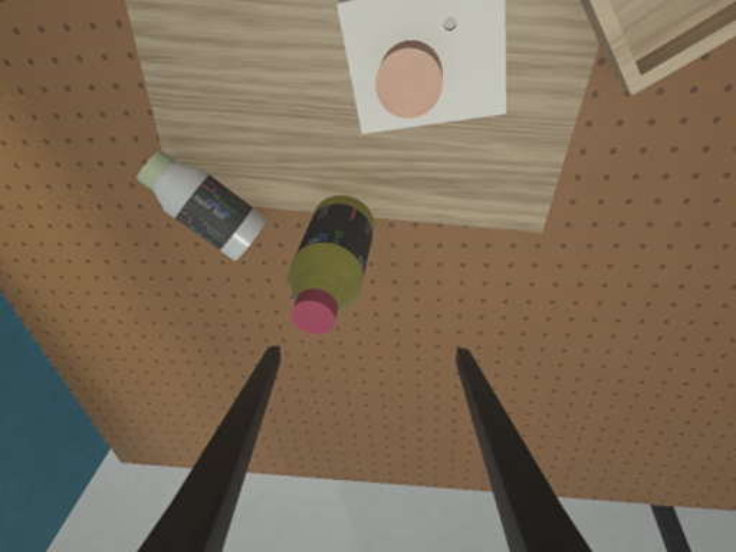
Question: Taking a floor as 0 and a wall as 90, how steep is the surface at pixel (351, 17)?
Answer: 0 deg

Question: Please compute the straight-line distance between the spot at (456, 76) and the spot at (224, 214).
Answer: 8 inches

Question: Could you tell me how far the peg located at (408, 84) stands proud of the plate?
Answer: 1 inch

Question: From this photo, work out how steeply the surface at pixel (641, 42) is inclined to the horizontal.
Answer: 0 deg

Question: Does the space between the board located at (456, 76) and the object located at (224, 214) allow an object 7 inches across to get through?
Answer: no

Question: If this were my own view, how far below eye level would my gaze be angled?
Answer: 52 deg

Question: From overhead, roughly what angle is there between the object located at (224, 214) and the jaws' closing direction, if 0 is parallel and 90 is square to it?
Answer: 41 deg

